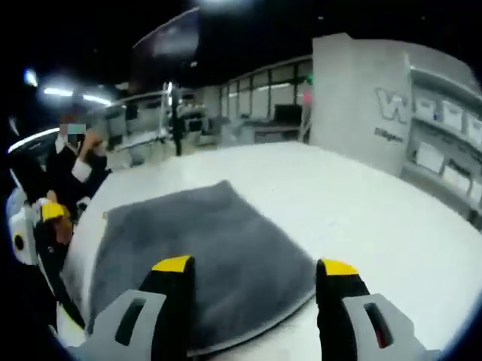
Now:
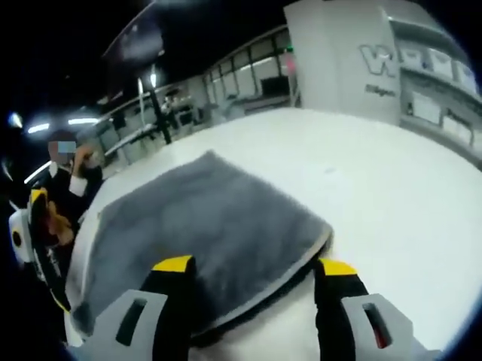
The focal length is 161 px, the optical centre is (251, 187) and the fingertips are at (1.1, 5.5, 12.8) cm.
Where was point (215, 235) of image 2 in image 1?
[222, 269]
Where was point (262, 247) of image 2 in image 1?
[265, 288]
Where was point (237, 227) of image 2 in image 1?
[243, 265]
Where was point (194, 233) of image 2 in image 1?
[202, 263]
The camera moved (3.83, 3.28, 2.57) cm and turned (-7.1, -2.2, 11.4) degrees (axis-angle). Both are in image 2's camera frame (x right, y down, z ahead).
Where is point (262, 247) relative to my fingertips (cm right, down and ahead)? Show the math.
Same point in image 1: (265, 288)
Lens distortion: too large to triangulate
Depth by eye: about 14.6 cm
Right of the camera: about 1.0 cm
Down from the camera: about 5.7 cm
Offset = (right, down, depth) - fingertips = (1.0, 5.7, 14.6) - (1.1, 5.5, 12.8) = (-0.1, 0.2, 1.8) cm
Between the fingers? no
